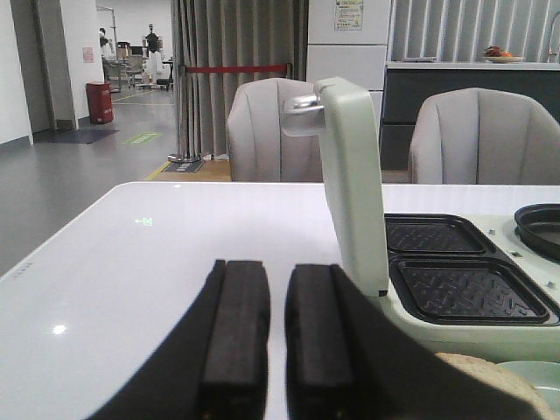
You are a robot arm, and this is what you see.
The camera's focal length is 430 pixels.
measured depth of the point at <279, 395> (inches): 14.1
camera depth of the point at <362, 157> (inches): 12.1
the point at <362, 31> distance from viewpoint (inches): 121.4
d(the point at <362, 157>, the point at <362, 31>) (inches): 119.6
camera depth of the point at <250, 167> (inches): 66.8
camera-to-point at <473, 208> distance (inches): 30.7
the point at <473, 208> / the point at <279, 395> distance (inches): 22.2
